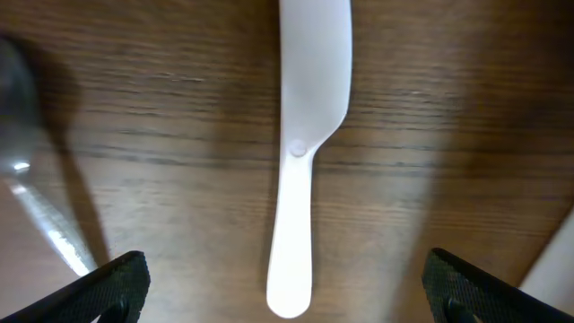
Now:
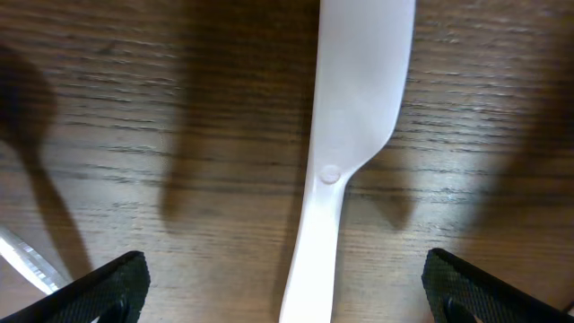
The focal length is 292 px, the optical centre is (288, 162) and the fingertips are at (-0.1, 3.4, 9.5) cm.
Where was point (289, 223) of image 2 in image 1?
[269, 195]
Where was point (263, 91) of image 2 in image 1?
[241, 81]
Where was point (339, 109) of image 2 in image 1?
[301, 95]
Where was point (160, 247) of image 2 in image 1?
[162, 218]
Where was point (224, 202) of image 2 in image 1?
[215, 177]
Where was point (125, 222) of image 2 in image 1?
[133, 197]
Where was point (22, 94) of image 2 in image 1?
[55, 87]
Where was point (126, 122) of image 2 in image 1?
[134, 109]
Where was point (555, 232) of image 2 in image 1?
[499, 202]
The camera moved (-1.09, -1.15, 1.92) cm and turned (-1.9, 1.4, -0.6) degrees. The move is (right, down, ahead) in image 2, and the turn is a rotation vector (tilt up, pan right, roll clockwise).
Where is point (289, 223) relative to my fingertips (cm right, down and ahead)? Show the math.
Same point in image 1: (269, 195)
Lens distortion: small
With the camera's turn undone = (269, 195) rotated by (1.9, -1.4, 0.6) degrees = (262, 185)
Parallax in y = 185 - 223 = -38 px
Pixels from centre = 185 - 162 = 23 px
Depth = (focal length × move down - pixels from centre × move ahead) / parallax = (292 × (-1.15) - 23 × 1.92) / (-38) = (-335.8 - 44.16) / (-38) = -379.96 / (-38) = 10.0 cm
Right of the camera = (x - centre x) × depth / focal length = (289 - 288) × 10.0 / 292 = 0.0 cm
Down from the camera = (y - centre y) × depth / focal length = (223 - 162) × 10.0 / 292 = 2.1 cm
From the fingertips = (right, down, depth) - fingertips = (0.0, 2.1, 10.0) - (-0.1, 3.4, 9.5) = (0.1, -1.3, 0.5) cm
Between the fingers? maybe
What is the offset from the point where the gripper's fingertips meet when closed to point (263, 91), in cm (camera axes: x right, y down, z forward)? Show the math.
Same point in image 1: (241, 81)
Lens distortion: small
With the camera's turn undone = (241, 81) rotated by (1.9, -1.4, 0.6) degrees = (234, 70)
Parallax in x = 234 - 263 = -29 px
Pixels from centre = 234 - 288 = -54 px
Depth = (focal length × move right - pixels from centre × move ahead) / parallax = (292 × (-1.09) - (-54) × 1.92) / (-29) = (-318.28 - (-103.68)) / (-29) = -214.6 / (-29) = 7.4 cm
Right of the camera = (x - centre x) × depth / focal length = (263 - 288) × 7.4 / 292 = -0.6 cm
Down from the camera = (y - centre y) × depth / focal length = (91 - 162) × 7.4 / 292 = -1.8 cm
From the fingertips = (right, down, depth) - fingertips = (-0.6, -1.8, 7.4) - (-0.1, 3.4, 9.5) = (-0.5, -5.2, -2.1) cm
Between the fingers? no
